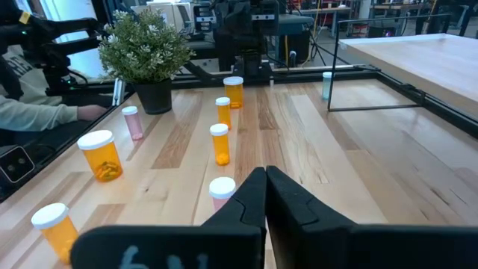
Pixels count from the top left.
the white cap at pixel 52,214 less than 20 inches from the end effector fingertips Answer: Yes
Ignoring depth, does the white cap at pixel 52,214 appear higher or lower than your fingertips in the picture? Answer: In the picture, the white cap at pixel 52,214 appears lower than the fingertips.
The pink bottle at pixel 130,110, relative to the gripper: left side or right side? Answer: For the pink bottle at pixel 130,110, it's left.
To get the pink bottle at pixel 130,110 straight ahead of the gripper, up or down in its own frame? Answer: Go down.
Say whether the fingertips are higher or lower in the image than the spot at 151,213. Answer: The fingertips are higher in the image.
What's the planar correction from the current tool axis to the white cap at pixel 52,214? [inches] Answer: The gripper should go 7.3 inches left and 3.5 inches down.
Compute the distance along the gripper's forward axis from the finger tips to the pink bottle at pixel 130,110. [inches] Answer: 13.0 inches more.
